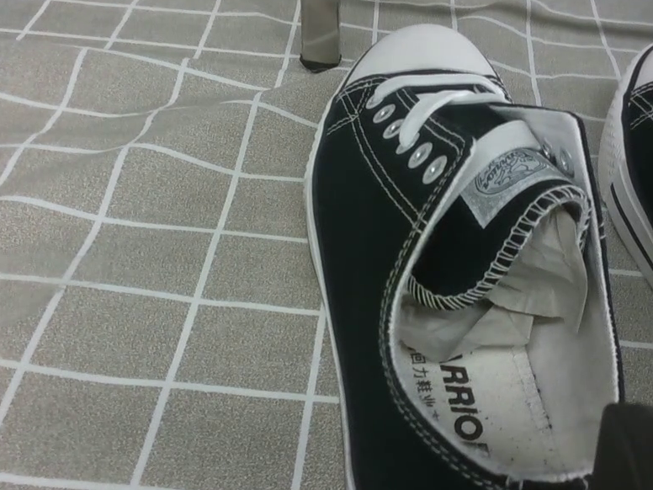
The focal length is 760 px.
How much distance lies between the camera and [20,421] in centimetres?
24.6

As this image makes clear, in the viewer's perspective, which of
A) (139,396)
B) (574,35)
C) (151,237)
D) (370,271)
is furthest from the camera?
(574,35)

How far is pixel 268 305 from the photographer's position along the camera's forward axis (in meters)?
0.287

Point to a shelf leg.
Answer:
(319, 13)

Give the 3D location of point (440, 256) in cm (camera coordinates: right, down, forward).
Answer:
(3.4, 0.3, 22.3)

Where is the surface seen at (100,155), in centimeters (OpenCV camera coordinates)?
(-10.0, -4.0, 34.4)

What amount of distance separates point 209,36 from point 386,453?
31.6 centimetres

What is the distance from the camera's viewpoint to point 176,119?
14.35 inches

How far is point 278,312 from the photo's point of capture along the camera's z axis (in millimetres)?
285

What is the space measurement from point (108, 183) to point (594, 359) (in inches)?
8.45

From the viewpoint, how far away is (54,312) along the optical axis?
0.279m

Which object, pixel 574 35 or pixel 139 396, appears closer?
pixel 139 396

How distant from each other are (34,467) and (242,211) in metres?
0.134

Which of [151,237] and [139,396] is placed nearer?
[139,396]

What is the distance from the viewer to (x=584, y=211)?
7.98 inches

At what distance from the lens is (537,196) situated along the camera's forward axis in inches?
8.04

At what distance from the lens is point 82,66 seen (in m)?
0.403

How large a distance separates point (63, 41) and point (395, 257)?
29.1 centimetres
